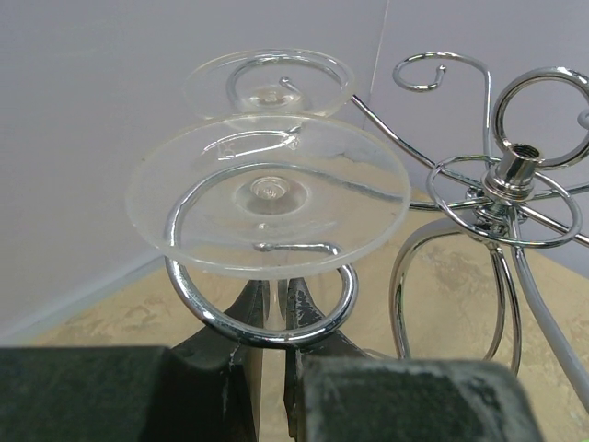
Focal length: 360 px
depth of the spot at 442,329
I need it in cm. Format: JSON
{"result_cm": 46.8}

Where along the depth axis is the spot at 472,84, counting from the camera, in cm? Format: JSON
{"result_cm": 59.0}

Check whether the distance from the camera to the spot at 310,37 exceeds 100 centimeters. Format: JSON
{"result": false}

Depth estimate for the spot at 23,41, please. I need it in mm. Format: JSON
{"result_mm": 308}

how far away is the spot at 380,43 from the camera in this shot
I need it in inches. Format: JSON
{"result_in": 26.9}

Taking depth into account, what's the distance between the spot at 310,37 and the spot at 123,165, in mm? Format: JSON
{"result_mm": 336}

